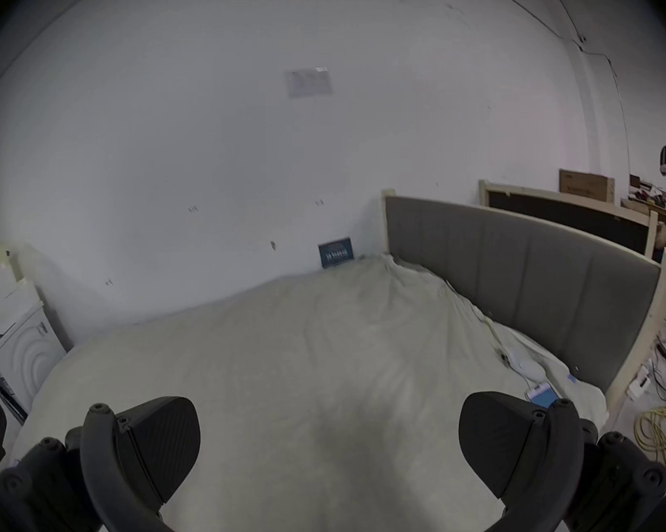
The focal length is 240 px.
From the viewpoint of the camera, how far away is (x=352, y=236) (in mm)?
1279

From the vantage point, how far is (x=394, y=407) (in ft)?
1.393

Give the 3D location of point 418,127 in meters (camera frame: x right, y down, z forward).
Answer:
(0.493, -0.817, 1.189)

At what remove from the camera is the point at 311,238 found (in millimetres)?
1216

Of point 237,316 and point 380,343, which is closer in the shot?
point 380,343

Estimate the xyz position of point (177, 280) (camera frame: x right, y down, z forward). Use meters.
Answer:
(-0.802, 0.066, 1.059)

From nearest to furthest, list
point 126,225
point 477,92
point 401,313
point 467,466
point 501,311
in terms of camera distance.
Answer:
point 467,466, point 501,311, point 401,313, point 126,225, point 477,92

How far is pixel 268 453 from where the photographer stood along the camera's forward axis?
36.1 centimetres

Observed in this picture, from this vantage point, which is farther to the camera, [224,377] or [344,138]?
[344,138]

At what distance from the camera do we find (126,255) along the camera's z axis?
3.061ft

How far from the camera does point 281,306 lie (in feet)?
2.987

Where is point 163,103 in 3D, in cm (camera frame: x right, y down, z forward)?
(-81.0, -80.2, 78.1)

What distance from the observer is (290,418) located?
44.0 cm

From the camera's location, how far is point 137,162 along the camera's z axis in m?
0.829

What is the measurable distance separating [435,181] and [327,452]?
4.775 ft

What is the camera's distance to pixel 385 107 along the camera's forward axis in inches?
43.41

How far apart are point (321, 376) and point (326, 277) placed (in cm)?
59.5

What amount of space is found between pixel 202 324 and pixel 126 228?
0.673 m

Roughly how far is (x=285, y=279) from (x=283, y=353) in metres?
0.565

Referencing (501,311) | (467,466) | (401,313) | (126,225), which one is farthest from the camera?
(126,225)

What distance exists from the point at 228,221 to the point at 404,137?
1.043m

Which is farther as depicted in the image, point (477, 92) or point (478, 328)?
point (477, 92)

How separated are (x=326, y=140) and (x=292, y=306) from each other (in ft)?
2.665
